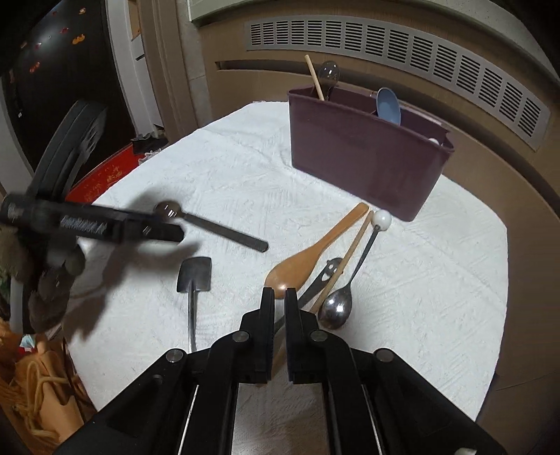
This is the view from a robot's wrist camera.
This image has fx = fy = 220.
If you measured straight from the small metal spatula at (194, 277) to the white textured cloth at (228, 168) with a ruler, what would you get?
About 17 centimetres.
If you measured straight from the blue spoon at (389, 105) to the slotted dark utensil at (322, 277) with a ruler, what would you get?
About 21 centimetres.
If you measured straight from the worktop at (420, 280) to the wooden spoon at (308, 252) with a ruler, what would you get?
About 12 centimetres.
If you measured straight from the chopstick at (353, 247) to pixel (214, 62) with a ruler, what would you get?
About 61 centimetres.
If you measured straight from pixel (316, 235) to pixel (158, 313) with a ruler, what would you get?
About 17 centimetres.
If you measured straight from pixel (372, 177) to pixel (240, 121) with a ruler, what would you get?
About 30 centimetres.
